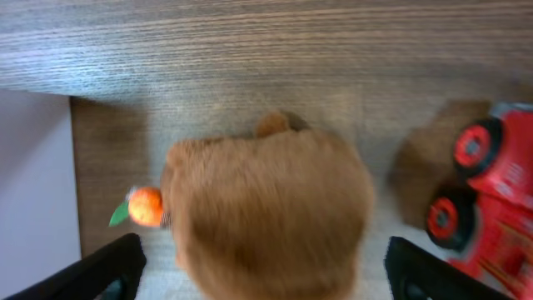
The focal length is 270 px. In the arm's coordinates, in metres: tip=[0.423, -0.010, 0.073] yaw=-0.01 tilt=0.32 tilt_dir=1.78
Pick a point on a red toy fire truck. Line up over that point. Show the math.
Red toy fire truck: pixel (480, 212)
Going straight down, the gripper lands at: (267, 224)
Error right in the image ≈ 0.105 m
Error up in the image ≈ 0.000 m
Image right, in the arm's axes = (cos(yaw), sin(yaw)) = (cos(-0.01), sin(-0.01)) = (1.000, -0.010)
Image up, in the arm's axes = (-sin(yaw), cos(yaw)) = (0.010, 1.000)
Move = error right × image right + error up × image up = 0.105 × (1.000, -0.010) + 0.000 × (0.010, 1.000) = (0.105, -0.001) m
Goal = tip + move = (0.423, -0.010) + (0.105, -0.001) = (0.528, -0.011) m
Distance to move = √(0.105² + (-0.001)²) = 0.105 m
Lined up before moving (within 0.02 m)? 0.105 ≥ 0.02, so no
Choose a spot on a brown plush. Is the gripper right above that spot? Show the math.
Brown plush: pixel (237, 201)
Going straight down, the gripper lands at: (267, 224)
Error right in the image ≈ -0.013 m
Error up in the image ≈ 0.010 m
Image right, in the arm's axes = (cos(yaw), sin(yaw)) = (cos(-0.01), sin(-0.01)) = (1.000, -0.010)
Image up, in the arm's axes = (-sin(yaw), cos(yaw)) = (0.010, 1.000)
Move = error right × image right + error up × image up = -0.013 × (1.000, -0.010) + 0.010 × (0.010, 1.000) = (-0.013, 0.010) m
Goal = tip + move = (0.423, -0.010) + (-0.013, 0.010) = (0.410, 0.000) m
Distance to move = √((-0.013)² + 0.010²) = 0.016 m
Lined up (within 0.02 m)? 0.016 < 0.02, so yes
